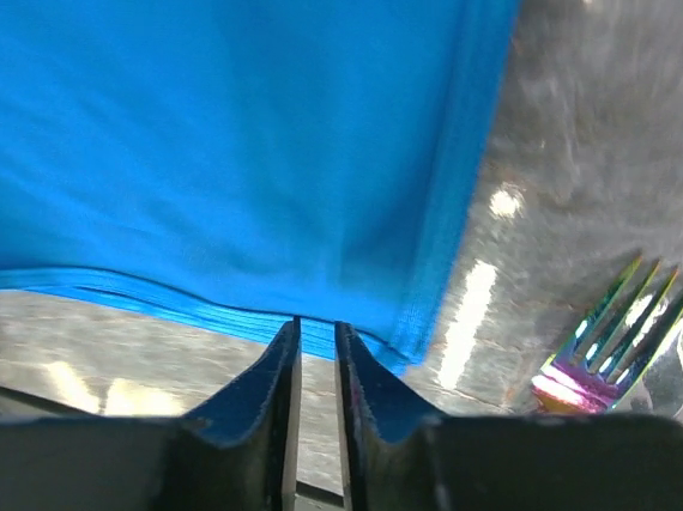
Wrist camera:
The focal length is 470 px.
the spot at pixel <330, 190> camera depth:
5.6 inches
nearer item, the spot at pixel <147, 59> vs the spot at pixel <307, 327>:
The spot at pixel <147, 59>
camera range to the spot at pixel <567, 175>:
4.7 inches
